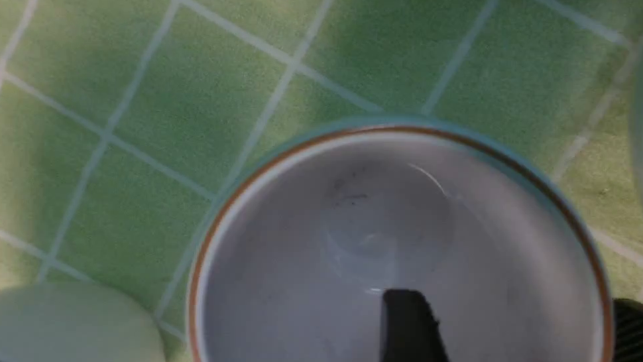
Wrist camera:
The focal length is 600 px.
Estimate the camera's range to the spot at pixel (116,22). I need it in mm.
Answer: About 177 mm
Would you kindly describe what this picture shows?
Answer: The picture shows a close view into a pale bowl or cup with a brown rim on a green surface patterned with light lines, with a dark gripper finger in front of it and parts of other pale objects at the edges.
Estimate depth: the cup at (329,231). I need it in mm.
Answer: About 162 mm
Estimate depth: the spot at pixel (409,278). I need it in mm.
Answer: About 163 mm
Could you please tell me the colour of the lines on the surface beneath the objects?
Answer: White or very pale
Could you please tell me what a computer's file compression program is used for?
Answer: It is used to make files take up less storage space.
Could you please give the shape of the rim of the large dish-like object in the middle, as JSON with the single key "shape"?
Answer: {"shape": "round"}
